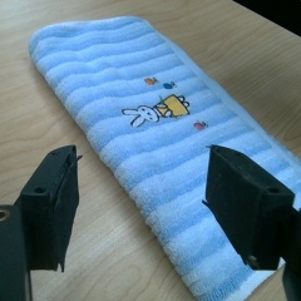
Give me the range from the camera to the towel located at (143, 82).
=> The towel located at (143, 82) sits about 0.24 metres away.
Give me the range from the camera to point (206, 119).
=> Point (206, 119) sits about 0.22 metres away.
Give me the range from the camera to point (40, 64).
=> Point (40, 64) sits about 0.23 metres away.
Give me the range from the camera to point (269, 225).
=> Point (269, 225) sits about 0.08 metres away.
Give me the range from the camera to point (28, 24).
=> Point (28, 24) sits about 0.29 metres away.
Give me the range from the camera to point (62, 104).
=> Point (62, 104) sits about 0.23 metres away.
